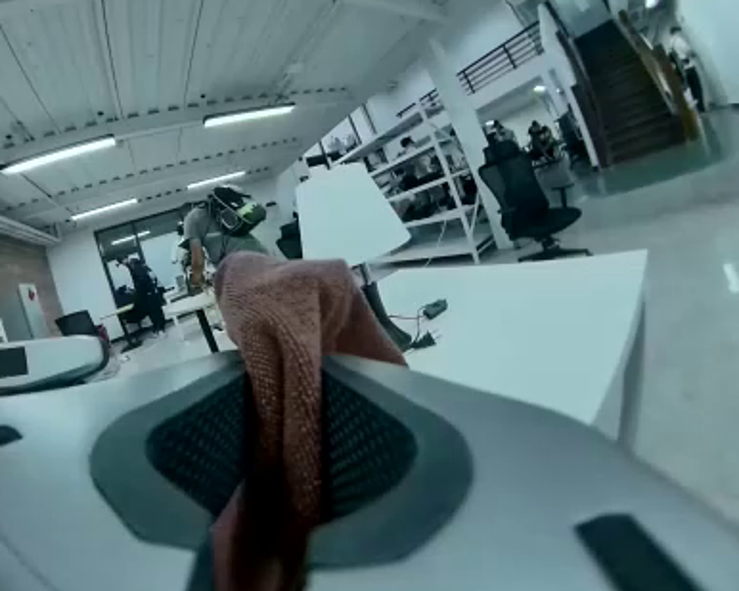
| estimated depth of the spot at [276, 35] | 192 centimetres |
| the spot at [209, 165] camera range | 406 centimetres |
| greater camera distance (the spot at [280, 20], the spot at [500, 305]) | the spot at [280, 20] |
| the spot at [224, 43] depth (from camera) | 170 centimetres |
| shallower of the spot at [357, 90] and the spot at [138, 31] | the spot at [138, 31] |
